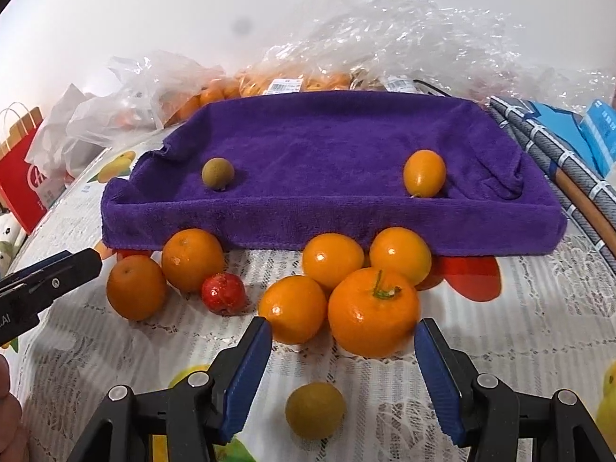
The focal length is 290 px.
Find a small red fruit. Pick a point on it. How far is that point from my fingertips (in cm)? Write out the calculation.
Where the fingertips would meet: pixel (346, 329), depth ≈ 12.9 cm
Small red fruit: pixel (223, 293), depth ≈ 14.0 cm
Forward = object depth - fingertip depth = 14.0 - 12.9 = 1.1 cm
Right of the fingertips ≈ -6.4 cm
Down from the fingertips ≈ -1.4 cm
Distance = √(forward² + right² + down²) = √(1.1² + (-6.4)² + (-1.4)²) = 6.6 cm
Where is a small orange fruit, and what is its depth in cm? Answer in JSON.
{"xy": [424, 173], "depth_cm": 19.3}
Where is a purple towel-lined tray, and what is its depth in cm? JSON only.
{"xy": [339, 221], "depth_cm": 16.1}
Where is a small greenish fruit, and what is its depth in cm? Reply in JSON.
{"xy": [218, 173], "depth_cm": 21.1}
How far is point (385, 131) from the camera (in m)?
0.286
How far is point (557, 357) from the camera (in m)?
0.124
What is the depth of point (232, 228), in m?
0.168
